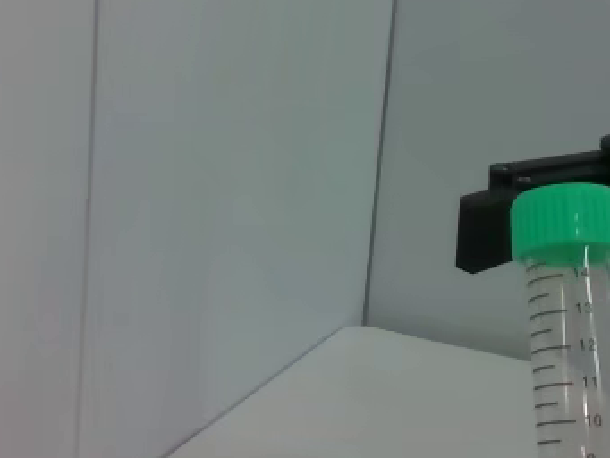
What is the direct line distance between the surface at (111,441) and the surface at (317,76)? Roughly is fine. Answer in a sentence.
Between the surface at (111,441) and the surface at (317,76), the distance is 28 cm.

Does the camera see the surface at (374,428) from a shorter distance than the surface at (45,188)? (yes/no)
No.

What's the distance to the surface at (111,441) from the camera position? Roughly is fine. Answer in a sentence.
As far as I can tell, the surface at (111,441) is 58 cm from the camera.

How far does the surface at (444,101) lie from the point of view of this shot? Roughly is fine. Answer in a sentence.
The surface at (444,101) has a depth from the camera of 83 cm.

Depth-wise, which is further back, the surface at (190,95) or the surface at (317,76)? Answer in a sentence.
Of the surface at (190,95) and the surface at (317,76), the one sitting further away is the surface at (317,76).

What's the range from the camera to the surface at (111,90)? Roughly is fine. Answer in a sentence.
The surface at (111,90) is at a depth of 51 cm.

